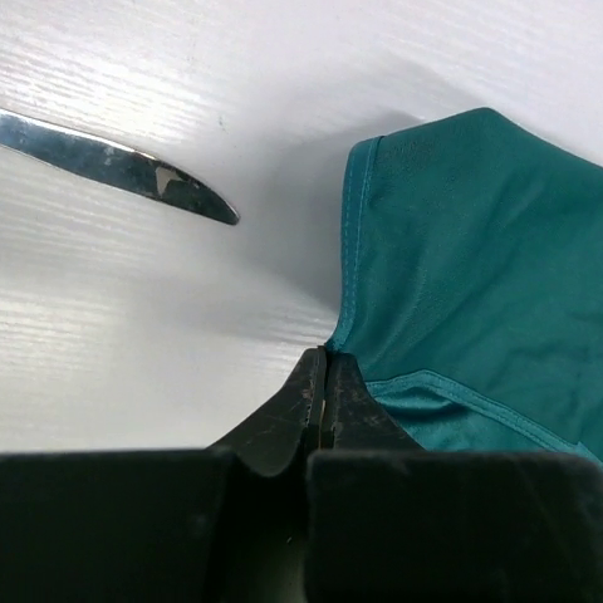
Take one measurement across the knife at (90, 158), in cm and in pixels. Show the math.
True span ≈ 1.5 cm
Edge pixels: (85, 176), (97, 137)
Apparent span = sqrt((97 - 85)^2 + (176 - 137)^2) = 41 px
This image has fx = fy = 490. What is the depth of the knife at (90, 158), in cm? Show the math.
Depth = focal length * true span / apparent span = 490 * 1.5 / 41 = 17.9 cm
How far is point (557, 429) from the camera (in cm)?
27.2
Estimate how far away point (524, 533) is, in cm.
3.0
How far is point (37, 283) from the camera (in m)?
0.189
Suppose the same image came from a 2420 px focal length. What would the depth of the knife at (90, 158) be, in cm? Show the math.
Depth = focal length * true span / apparent span = 2420 * 1.5 / 41 = 88.5 cm
